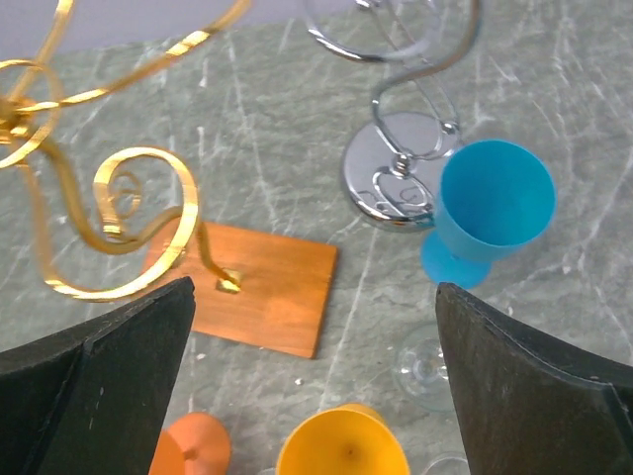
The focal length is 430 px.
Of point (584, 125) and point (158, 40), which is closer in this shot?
point (584, 125)

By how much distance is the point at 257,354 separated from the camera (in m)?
0.458

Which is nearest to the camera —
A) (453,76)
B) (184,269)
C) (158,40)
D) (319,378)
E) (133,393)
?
(133,393)

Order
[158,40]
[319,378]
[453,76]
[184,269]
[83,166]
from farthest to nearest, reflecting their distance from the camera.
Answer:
[158,40] > [83,166] > [453,76] > [184,269] > [319,378]

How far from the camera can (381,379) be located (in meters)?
0.432

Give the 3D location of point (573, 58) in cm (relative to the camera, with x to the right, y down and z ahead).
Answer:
(31.6, -22.0, 51.4)

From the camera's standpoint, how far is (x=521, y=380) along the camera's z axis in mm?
81

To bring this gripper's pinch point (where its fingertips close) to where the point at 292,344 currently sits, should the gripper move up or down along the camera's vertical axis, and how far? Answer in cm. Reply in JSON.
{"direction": "down", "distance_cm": 9.1}

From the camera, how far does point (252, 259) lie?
18.57 inches

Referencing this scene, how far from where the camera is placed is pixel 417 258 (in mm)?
465

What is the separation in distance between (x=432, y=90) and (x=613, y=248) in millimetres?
272

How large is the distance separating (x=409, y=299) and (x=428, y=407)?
0.107m

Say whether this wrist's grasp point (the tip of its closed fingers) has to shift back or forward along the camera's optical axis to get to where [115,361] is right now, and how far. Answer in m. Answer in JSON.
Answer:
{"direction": "back", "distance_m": 0.051}

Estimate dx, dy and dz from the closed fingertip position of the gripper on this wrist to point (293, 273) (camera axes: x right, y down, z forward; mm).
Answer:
(-23, 21, 311)

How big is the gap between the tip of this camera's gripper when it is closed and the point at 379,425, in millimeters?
165

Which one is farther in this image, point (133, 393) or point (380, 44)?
point (380, 44)

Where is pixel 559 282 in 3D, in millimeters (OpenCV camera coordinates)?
(252, 47, 436)

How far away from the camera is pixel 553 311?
428 mm

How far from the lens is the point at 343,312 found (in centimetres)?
45.8

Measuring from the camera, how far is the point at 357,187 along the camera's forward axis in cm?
48.4

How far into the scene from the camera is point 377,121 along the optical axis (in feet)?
1.416

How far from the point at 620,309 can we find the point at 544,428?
0.438 metres

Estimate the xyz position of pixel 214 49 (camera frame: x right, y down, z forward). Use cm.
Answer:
(-14.2, -26.1, 59.8)

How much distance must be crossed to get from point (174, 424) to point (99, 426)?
1.307ft

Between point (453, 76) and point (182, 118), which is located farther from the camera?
point (182, 118)

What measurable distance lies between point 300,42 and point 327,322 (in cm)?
37.8

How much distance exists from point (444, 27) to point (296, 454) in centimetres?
53.2
